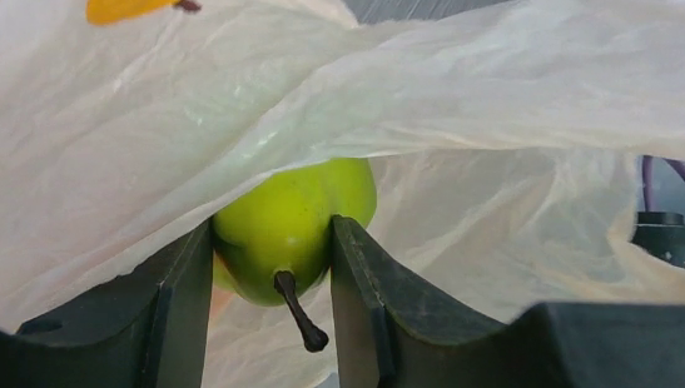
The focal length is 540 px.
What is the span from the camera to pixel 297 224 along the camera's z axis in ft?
0.428

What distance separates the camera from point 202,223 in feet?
0.439

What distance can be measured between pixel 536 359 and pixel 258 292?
0.318 ft

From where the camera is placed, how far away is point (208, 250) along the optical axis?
0.129 meters

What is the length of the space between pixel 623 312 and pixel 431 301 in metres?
0.052

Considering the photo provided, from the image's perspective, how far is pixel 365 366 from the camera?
8.8 cm

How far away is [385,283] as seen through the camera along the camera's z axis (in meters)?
0.097

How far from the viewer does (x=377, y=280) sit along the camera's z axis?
0.098m

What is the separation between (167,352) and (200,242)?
38mm

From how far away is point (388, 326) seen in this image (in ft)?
0.254

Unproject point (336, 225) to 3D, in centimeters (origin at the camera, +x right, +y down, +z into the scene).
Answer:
(-0.2, 0.8, 13.4)

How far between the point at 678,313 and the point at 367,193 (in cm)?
11.9

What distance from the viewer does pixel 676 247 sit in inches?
13.13

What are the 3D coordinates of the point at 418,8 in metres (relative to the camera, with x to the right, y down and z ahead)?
(0.059, -0.147, 0.427)

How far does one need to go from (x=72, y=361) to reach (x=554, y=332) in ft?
0.127

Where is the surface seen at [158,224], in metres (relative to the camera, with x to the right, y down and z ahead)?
(-0.041, 0.007, 0.118)

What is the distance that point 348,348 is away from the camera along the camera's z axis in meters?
0.104

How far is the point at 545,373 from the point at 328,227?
0.101 m
